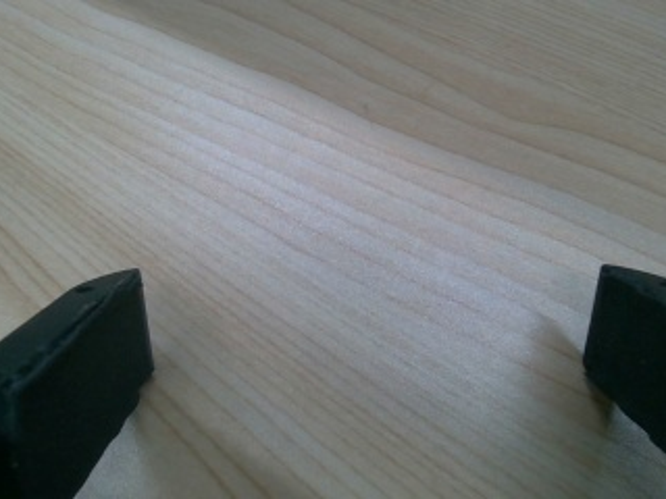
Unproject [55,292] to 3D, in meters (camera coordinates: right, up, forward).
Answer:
(-0.065, -0.010, 0.104)

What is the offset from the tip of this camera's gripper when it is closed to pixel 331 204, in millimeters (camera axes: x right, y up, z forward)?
(-8, 18, 3)

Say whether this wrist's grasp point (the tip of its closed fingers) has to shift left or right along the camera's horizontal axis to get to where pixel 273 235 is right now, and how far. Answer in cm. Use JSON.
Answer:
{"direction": "left", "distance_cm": 2.2}

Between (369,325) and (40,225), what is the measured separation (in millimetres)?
85

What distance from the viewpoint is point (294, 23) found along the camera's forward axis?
147 mm

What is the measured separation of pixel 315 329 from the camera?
0.101 m

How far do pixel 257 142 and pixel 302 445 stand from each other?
0.079 m

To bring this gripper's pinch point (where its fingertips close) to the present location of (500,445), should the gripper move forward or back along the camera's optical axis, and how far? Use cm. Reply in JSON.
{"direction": "back", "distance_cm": 2.2}

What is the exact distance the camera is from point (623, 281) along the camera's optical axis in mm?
73

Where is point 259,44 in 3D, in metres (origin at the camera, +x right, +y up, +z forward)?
(-0.023, 0.065, 0.142)

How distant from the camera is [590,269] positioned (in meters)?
0.109

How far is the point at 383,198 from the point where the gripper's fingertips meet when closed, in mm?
21

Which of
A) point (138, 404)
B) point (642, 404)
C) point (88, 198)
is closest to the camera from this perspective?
point (642, 404)

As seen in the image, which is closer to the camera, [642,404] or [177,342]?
[642,404]

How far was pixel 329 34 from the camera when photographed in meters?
0.145

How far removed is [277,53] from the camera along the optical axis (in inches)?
5.54

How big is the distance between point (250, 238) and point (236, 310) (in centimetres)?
1.9

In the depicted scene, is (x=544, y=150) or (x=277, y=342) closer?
(x=277, y=342)

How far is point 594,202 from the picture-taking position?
117 millimetres

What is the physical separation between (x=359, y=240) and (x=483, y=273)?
3.1 centimetres

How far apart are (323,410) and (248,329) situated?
24 millimetres

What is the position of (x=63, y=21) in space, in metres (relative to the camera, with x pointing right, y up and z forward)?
(-0.088, 0.075, 0.146)

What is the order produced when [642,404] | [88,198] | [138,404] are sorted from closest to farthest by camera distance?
[642,404]
[138,404]
[88,198]

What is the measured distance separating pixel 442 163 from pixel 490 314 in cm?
4.3

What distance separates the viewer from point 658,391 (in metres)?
0.068

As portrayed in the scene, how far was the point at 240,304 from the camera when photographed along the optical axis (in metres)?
0.103

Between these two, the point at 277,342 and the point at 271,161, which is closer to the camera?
the point at 277,342
